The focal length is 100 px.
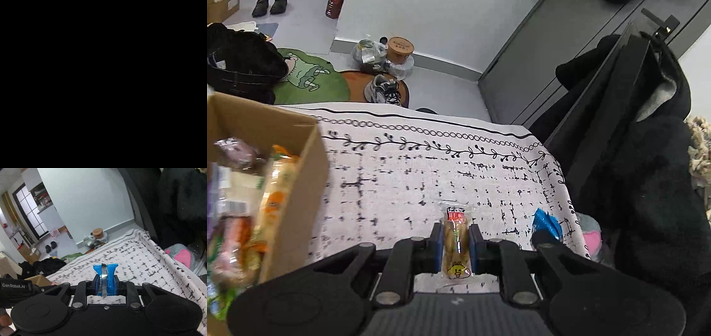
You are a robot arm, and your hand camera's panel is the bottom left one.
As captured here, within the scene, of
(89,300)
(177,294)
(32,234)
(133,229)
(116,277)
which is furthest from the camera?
(32,234)

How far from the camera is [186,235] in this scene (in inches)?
7.26

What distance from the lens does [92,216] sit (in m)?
1.22

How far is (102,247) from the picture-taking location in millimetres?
402

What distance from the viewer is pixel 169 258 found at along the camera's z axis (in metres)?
0.19

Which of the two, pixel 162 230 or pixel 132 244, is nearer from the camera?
pixel 162 230

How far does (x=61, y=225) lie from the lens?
228.3cm

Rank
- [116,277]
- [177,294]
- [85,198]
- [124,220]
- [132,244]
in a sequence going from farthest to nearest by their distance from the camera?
[124,220]
[85,198]
[132,244]
[177,294]
[116,277]

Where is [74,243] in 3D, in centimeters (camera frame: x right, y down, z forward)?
(-47.6, -13.7, 155.7)

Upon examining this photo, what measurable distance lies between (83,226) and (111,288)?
1.24 metres

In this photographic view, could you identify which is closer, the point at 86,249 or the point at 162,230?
the point at 162,230

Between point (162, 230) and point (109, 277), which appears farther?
point (162, 230)

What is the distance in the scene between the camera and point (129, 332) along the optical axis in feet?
0.11

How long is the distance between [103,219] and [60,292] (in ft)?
4.23

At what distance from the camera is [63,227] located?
232.2 centimetres

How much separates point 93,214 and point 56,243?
114.0 centimetres

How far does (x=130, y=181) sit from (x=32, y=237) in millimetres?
3361

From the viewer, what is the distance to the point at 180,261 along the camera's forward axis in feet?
0.59

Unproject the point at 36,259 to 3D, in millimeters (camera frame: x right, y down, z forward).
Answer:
(-1319, 140, 1603)

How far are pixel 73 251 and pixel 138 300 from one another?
4.635 feet

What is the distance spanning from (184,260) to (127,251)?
186 mm

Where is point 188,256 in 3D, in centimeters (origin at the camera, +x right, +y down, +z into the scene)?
(20.5, 1.2, 17.2)

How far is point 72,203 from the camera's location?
3.457ft
